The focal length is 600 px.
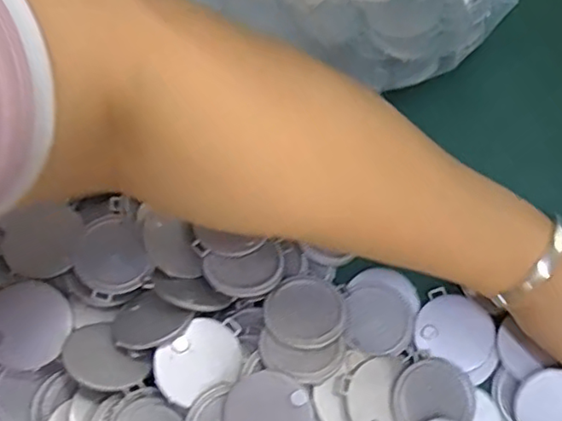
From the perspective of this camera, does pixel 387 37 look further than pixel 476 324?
Yes

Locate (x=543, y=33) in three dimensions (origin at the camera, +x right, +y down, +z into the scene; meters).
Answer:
(0.161, -0.108, 0.368)

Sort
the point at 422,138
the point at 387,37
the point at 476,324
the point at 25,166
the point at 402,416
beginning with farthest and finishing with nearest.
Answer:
the point at 387,37 → the point at 476,324 → the point at 402,416 → the point at 422,138 → the point at 25,166

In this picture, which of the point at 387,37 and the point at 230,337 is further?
the point at 387,37

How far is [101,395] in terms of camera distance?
27.7 centimetres

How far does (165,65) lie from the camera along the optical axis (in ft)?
0.65

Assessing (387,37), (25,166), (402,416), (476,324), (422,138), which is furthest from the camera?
(387,37)

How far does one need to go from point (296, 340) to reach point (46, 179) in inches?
5.27

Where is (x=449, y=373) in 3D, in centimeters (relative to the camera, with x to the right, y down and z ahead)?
(8.4, 8.1, 29.0)

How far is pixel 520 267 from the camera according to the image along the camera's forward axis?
0.825 ft

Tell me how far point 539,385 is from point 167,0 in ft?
0.80

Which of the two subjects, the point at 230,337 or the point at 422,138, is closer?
the point at 422,138

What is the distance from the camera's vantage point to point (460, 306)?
12.21 inches

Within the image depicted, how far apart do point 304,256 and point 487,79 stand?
0.15 meters

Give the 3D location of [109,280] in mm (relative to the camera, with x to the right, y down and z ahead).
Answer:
(-85, 35, 299)

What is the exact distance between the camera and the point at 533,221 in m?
0.26

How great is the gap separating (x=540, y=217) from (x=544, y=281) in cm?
2.8

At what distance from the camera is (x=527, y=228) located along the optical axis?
0.25 meters

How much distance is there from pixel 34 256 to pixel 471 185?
21.3cm

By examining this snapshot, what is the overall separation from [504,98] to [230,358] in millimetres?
214

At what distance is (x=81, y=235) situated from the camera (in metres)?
0.30

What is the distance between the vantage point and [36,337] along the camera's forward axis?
281mm

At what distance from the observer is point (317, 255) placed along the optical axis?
0.31m
